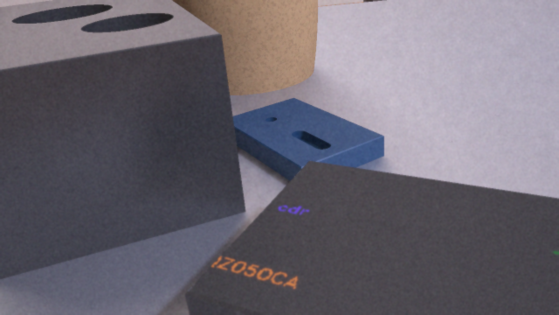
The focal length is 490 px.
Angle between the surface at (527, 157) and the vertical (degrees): 90°
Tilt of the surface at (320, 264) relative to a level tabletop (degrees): 0°
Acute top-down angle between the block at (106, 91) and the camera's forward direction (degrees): 18°
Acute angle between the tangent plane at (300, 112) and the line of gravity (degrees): 90°
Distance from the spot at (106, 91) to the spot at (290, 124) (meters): 0.11 m
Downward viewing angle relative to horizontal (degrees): 26°
